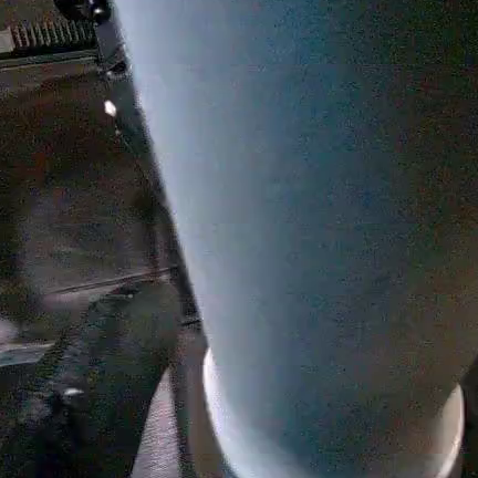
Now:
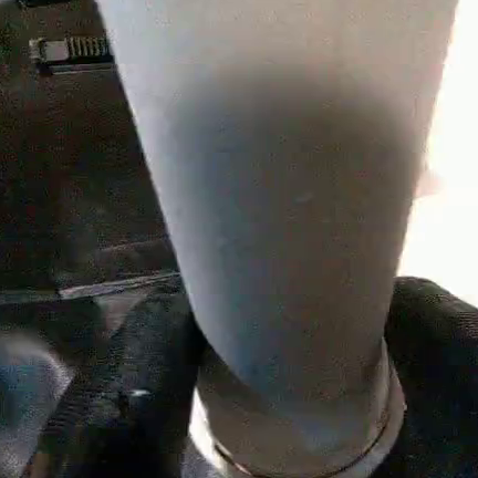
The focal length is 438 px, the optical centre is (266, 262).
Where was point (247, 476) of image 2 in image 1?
out of view
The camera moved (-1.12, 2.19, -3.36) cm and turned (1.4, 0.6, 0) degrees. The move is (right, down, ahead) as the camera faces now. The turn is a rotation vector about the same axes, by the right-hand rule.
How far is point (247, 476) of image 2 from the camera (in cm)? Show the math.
Same point in image 1: out of view, so can't triangulate
Depth by eye: about 10.1 cm
